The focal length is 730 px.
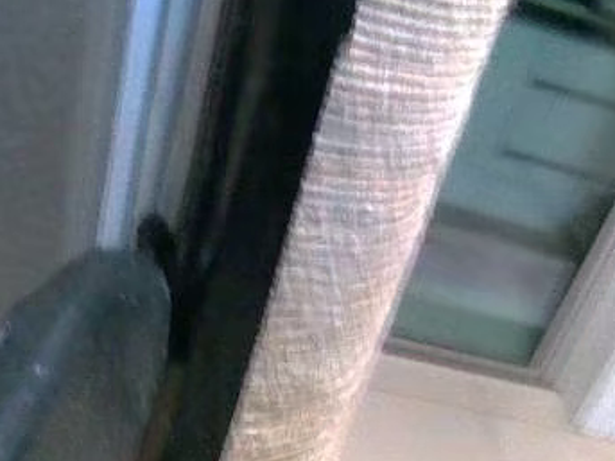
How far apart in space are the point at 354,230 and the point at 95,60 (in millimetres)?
39

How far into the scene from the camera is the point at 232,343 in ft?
0.315

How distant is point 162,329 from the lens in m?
0.094

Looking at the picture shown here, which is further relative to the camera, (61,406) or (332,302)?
(332,302)

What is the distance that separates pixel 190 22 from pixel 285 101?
17 mm

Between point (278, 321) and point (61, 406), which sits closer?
point (61, 406)

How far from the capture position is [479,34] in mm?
82

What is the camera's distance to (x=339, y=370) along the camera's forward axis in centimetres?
10.2

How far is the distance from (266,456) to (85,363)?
0.140 ft

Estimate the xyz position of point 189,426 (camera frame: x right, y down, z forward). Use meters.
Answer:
(-0.017, 0.028, 0.104)

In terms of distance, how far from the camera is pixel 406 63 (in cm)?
7.8

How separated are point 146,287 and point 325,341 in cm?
2.5

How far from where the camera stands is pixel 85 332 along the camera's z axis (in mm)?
73

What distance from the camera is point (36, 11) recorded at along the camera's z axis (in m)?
0.088

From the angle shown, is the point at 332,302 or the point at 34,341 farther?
the point at 332,302

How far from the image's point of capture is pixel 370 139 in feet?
0.268

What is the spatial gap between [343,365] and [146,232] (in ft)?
0.107

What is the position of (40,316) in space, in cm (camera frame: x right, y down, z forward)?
(-2.6, 0.8, 7.1)

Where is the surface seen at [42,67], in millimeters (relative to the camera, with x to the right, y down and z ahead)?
(-33, -20, 90)

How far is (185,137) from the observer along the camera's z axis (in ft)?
0.296

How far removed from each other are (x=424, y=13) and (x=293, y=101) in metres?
0.017
